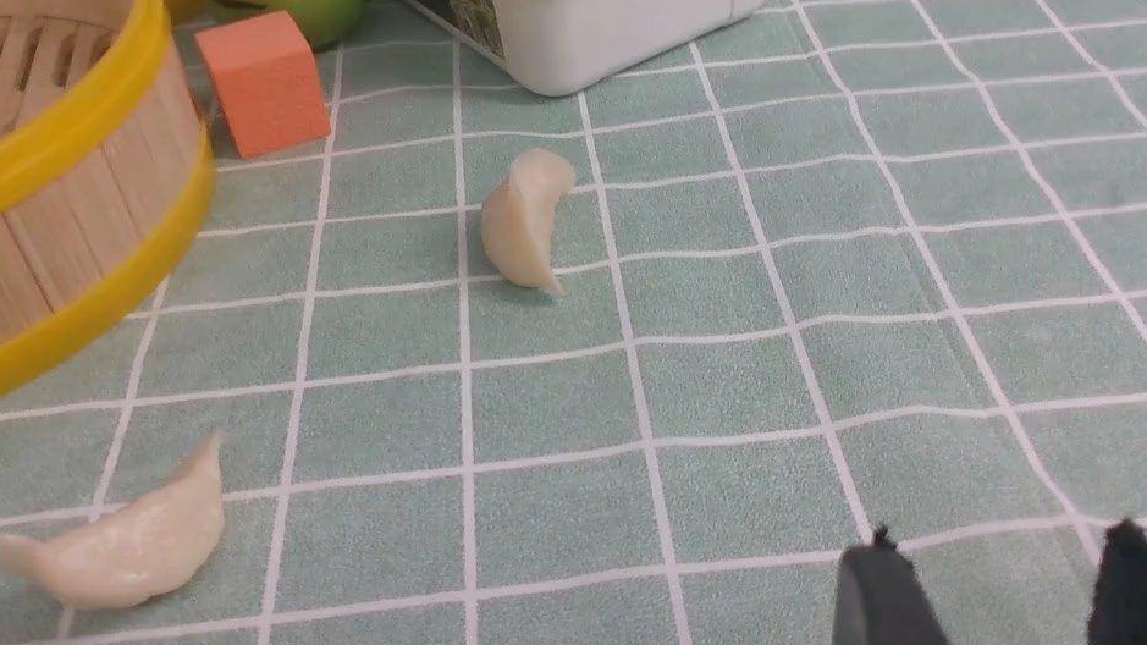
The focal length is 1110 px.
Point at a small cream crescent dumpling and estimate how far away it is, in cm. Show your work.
Position in the image: (542, 177)
Edge pixels: (519, 285), (534, 149)
Span in the image = √((534 − 519)² + (285 − 149)²) = 137 px
True span ≈ 4.5 cm
Distance from the camera = focal length × true span / span in the image = 1110 × 4.5 / 137 = 36.5 cm
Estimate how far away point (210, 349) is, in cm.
33.6
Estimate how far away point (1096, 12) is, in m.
0.43
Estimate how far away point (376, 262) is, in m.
0.36
